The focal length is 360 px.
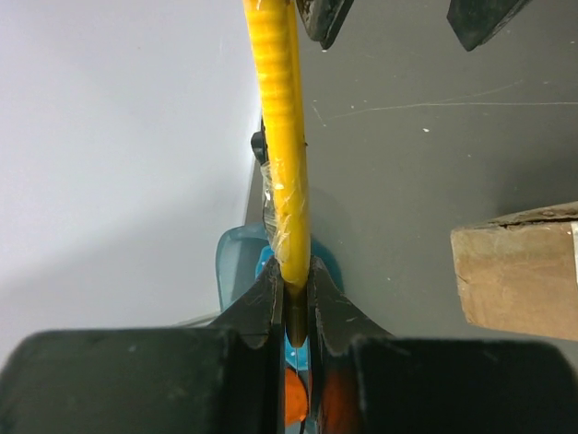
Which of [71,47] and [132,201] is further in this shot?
[132,201]

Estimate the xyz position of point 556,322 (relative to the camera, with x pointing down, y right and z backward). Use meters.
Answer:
(0.063, 0.160, -0.209)

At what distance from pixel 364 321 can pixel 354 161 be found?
1.223ft

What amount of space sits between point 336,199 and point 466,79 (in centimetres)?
20.9

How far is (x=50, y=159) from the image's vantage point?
49.7cm

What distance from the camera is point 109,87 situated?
0.490 m

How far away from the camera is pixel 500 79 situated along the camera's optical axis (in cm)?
29.0

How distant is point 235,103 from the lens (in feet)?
1.963

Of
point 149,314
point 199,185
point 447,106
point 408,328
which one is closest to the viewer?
point 447,106

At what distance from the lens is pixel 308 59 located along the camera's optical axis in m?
0.486

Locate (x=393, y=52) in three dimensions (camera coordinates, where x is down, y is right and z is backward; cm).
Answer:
(-17.1, 10.9, -37.2)

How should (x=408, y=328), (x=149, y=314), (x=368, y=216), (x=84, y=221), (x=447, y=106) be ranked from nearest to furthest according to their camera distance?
(x=447, y=106) < (x=408, y=328) < (x=368, y=216) < (x=84, y=221) < (x=149, y=314)

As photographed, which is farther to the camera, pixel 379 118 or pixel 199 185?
pixel 199 185

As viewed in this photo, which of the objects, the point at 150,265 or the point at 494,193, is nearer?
the point at 494,193

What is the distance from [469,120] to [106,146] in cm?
47.6

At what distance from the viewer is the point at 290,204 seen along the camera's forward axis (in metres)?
0.097

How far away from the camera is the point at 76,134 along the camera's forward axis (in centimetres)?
49.8

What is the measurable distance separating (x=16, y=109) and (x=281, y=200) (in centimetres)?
50.4

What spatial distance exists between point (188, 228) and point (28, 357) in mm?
665

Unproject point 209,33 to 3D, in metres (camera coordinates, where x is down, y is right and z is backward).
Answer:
(-0.266, -0.115, -0.522)

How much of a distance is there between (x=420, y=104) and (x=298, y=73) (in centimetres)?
31.0

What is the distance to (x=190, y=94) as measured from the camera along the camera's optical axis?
0.552 metres

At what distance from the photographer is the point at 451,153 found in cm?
33.2
